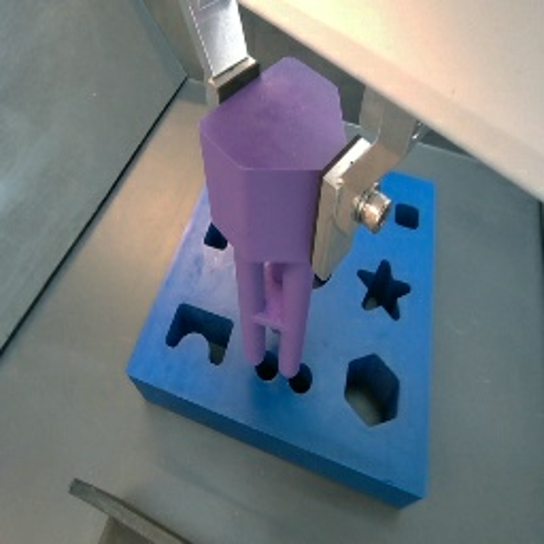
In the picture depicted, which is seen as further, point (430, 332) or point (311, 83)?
point (430, 332)

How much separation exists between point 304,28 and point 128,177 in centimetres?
38.1

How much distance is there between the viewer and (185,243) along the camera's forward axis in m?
0.311

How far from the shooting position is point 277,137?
0.126 metres

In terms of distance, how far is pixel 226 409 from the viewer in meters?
0.245

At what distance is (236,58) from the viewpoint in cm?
13.4

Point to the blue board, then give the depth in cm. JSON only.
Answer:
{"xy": [222, 394], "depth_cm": 25.0}

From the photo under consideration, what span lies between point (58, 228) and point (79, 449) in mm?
184

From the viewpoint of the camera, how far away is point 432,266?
0.961ft

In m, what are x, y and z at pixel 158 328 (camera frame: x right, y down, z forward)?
(-0.089, 0.035, 0.275)

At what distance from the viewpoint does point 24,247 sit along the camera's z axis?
0.340 m

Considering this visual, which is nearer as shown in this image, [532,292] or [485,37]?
[485,37]

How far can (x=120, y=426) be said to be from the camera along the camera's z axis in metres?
0.290

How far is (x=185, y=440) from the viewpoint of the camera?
284mm

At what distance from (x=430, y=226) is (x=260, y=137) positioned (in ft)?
0.801

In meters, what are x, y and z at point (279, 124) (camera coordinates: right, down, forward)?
(0.005, -0.043, 0.129)

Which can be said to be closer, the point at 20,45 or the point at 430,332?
the point at 430,332

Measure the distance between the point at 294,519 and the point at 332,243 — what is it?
0.665 ft
